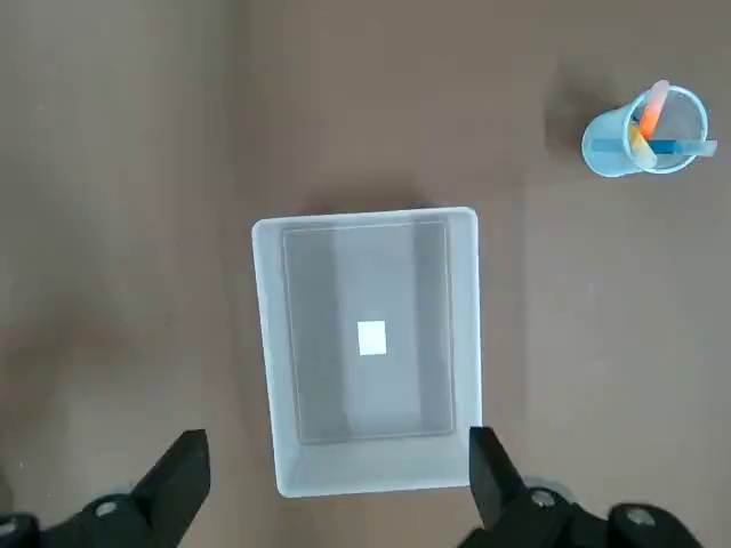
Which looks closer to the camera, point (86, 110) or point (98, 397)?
point (86, 110)

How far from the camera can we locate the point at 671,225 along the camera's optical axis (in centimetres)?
57.1

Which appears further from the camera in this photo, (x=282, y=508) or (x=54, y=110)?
(x=282, y=508)

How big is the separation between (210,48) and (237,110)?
0.079 metres

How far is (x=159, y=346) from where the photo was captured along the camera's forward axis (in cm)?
58.5

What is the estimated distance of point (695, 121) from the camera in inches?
19.12

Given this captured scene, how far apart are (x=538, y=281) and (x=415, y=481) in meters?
0.294

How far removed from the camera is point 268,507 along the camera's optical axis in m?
0.618

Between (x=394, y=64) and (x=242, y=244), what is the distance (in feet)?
0.964

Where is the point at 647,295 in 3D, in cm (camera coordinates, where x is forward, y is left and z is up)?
(58.3, -37.2, -2.5)

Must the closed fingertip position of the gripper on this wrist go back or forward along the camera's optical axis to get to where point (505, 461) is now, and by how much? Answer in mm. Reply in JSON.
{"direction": "back", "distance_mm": 42}

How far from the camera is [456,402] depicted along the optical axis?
1.958 ft

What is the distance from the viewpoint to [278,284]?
0.544m

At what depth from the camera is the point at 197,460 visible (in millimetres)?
130

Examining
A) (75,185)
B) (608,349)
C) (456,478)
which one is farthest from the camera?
(608,349)

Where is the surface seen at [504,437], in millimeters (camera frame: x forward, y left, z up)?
(607, -189, -223)

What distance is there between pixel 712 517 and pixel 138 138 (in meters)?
0.934

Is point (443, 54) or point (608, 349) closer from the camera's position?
point (443, 54)

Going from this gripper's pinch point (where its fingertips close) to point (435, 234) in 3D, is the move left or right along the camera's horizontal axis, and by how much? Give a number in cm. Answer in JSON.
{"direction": "right", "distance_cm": 9.7}

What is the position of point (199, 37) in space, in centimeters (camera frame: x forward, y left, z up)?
(53.3, 20.4, 29.1)

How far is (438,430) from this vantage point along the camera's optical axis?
1.987 ft

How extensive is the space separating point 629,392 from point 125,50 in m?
0.788

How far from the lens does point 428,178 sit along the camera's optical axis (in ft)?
1.835

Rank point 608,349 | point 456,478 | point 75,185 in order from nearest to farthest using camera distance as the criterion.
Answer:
point 456,478 < point 75,185 < point 608,349

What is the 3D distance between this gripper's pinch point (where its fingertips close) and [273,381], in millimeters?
364

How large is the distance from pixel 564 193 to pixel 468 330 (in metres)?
0.223

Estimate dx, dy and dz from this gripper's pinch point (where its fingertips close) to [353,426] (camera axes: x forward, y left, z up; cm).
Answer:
(44.8, 1.0, -15.1)
